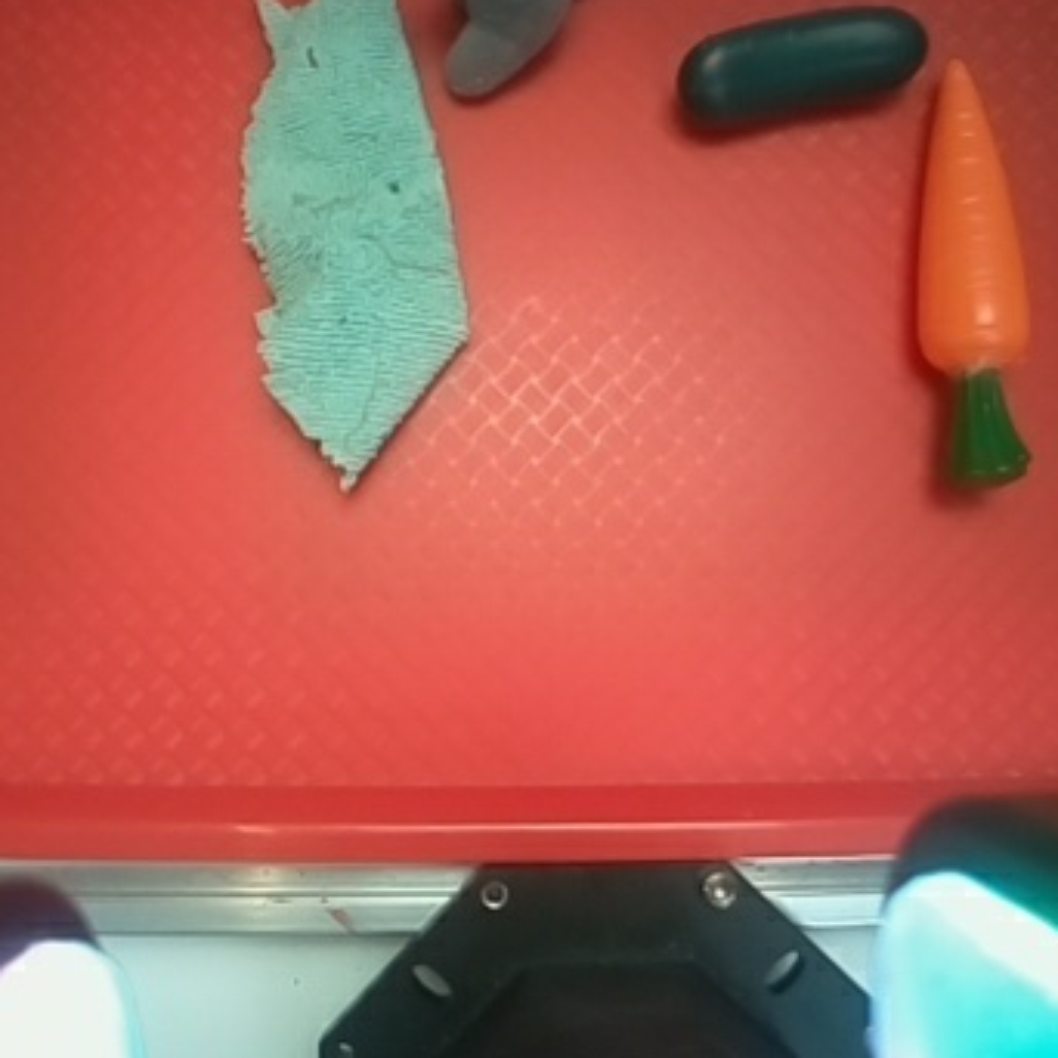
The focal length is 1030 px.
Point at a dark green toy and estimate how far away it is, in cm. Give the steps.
Location: (799, 69)
Endpoints: (678, 92), (925, 36)
Size in the image = √((925 − 678)² + (92 − 36)²) = 253 px
Physical size ≈ 7.1 cm
Depth = focal length × physical size ÷ size in the image = 1030 × 7.1 ÷ 253 = 28.9 cm
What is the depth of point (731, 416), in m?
0.288
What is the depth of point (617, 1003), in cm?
23.0
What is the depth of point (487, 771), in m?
0.279
